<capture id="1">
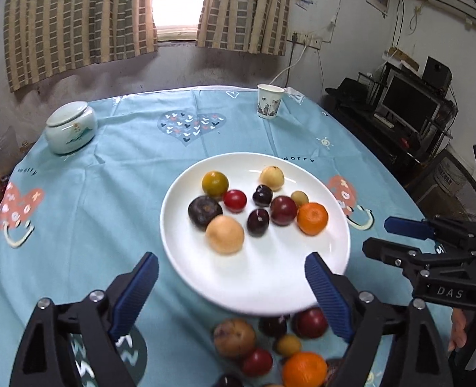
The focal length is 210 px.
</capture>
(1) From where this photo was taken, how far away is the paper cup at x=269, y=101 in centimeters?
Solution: I'd say 49.9 centimeters.
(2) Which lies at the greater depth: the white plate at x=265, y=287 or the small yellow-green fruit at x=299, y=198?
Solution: The small yellow-green fruit is more distant.
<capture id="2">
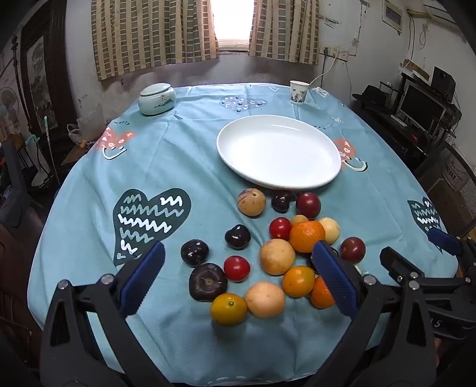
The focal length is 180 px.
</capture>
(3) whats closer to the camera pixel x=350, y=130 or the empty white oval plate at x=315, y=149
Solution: The empty white oval plate at x=315, y=149 is closer.
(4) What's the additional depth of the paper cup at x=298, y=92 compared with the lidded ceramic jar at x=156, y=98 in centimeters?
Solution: It's 7.7 centimeters farther away.
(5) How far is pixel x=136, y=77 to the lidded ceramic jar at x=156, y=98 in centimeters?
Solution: approx 86.6 centimeters
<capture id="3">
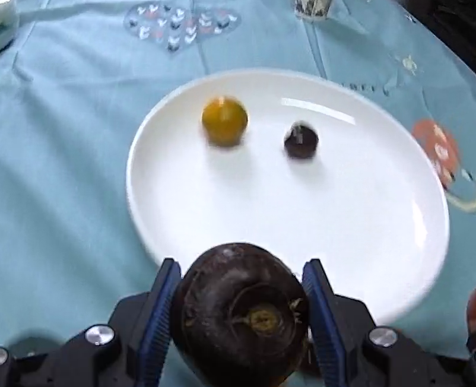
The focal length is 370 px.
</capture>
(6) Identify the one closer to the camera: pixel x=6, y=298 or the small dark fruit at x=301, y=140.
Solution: Pixel x=6, y=298, by the look of it.
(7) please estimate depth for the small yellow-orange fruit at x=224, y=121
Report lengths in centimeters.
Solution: The depth is 29.1 centimeters.
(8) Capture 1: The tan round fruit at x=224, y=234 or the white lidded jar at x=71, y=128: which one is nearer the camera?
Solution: The tan round fruit sits closer.
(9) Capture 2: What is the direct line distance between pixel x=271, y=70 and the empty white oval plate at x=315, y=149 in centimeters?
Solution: It comes to 100.6 centimeters.
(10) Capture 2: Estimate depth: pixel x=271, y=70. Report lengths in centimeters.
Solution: The depth is 107.1 centimeters.
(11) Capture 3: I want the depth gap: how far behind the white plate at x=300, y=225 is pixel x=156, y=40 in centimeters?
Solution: 15.4 centimeters, approximately.
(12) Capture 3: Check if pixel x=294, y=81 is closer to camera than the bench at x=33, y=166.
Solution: No.
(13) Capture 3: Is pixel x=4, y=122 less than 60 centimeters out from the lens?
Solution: Yes.
